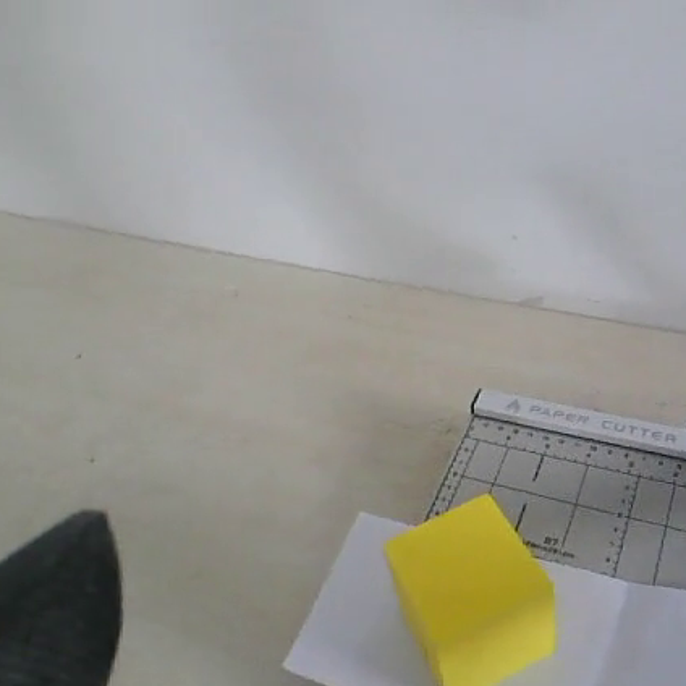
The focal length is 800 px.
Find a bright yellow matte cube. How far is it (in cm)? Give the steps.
Position in the image: (474, 591)
Edges: (437, 516), (514, 673)
Apparent size = √((514 - 437)² + (673 - 516)²) = 175 px
Real size ≈ 8.3 cm
Depth = focal length · real size / apparent size = 800 · 8.3 / 175 = 37.9 cm
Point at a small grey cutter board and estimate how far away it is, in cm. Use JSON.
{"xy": [607, 494], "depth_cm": 46.7}
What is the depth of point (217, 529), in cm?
53.7
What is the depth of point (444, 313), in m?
0.673
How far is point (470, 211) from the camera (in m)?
0.625
